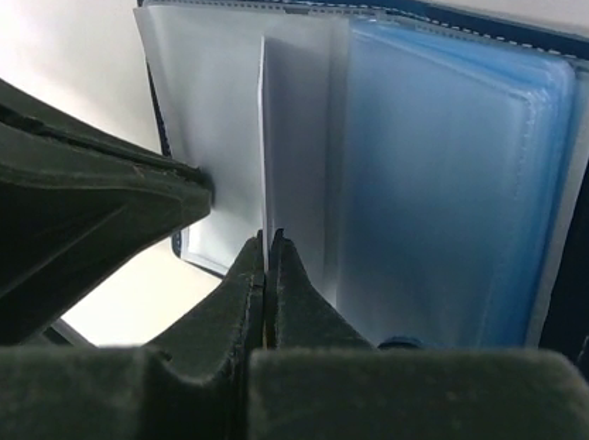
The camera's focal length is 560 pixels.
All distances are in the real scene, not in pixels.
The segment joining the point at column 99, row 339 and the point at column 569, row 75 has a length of 11 inches.
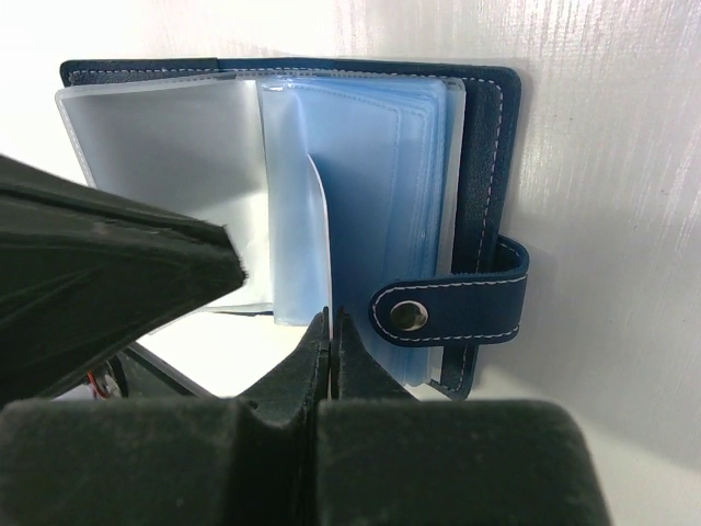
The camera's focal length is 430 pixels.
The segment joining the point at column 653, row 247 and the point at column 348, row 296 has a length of 3 inches.
